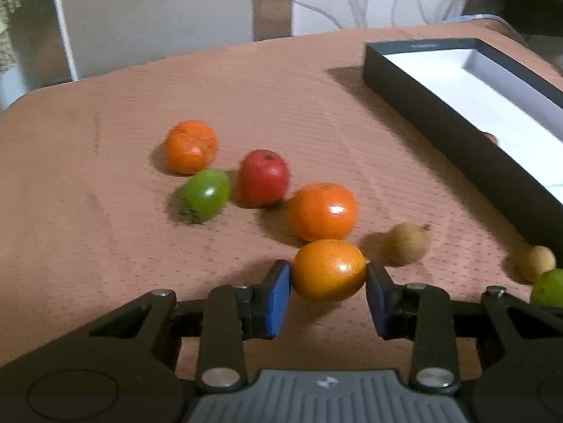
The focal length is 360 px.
If you swept your eyes up from the bottom edge of the picture, which of the red apple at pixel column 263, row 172 or the orange fruit at pixel column 328, row 269 would you come to first?
a) the red apple
b) the orange fruit

b) the orange fruit

Suppose I mirror this picture across its horizontal axis. Would the green fruit at pixel column 557, row 288 then appear on the right or left?
a) right
b) left

a) right

If the orange fruit at pixel column 328, row 269 is struck on the side facing toward the green fruit at pixel column 557, row 288, which way does it get knocked from the camera's view, right or left?
a) left
b) right

a) left

Suppose the big orange at pixel column 190, row 143 and the orange fruit at pixel column 328, row 269 were aligned directly in front of the lens, one behind the other. Which would be hidden, the orange fruit at pixel column 328, row 269 or the big orange at pixel column 190, row 143?
a) the orange fruit
b) the big orange

b) the big orange

After a top-bottom mirror of this image, would the big orange at pixel column 190, row 143 sit in the right or left half?
a) left
b) right

a) left

In a photo editor, should I drag the big orange at pixel column 190, row 143 left or right to bring it horizontally closer to the orange fruit at pixel column 328, row 269?
a) left
b) right

b) right

